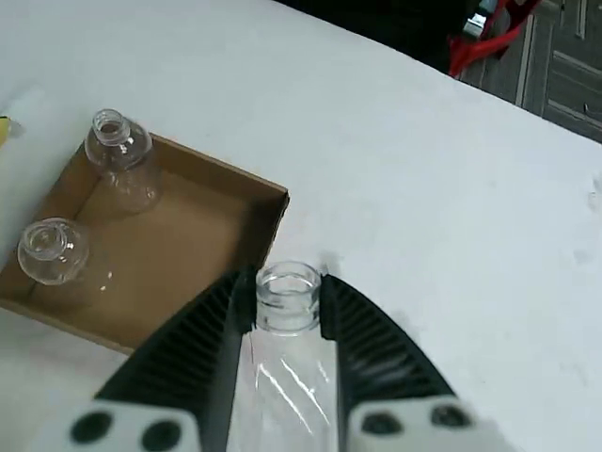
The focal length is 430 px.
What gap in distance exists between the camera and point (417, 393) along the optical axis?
0.277 ft

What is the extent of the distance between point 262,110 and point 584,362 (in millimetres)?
374

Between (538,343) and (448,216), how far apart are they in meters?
0.14

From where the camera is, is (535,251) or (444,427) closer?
(444,427)

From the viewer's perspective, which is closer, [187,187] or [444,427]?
[444,427]

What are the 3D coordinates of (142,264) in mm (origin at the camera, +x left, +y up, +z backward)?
(125, -36, -349)

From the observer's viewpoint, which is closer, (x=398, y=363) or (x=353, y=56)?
(x=398, y=363)

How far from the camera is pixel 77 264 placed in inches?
10.35

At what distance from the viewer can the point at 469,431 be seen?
7.4cm

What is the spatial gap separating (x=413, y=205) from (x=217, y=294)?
31.9 cm

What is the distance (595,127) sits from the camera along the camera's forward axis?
5.250ft

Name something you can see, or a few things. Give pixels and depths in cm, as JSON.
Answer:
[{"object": "topless bottle", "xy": [287, 315], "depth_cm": 12.9}]

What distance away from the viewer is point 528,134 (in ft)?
1.51

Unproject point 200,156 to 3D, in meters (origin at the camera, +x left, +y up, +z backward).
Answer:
(0.073, 0.048, -0.327)

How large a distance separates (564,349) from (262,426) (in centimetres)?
27.3

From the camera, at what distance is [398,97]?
0.45m

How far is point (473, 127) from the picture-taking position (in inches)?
17.76

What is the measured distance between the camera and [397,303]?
371mm
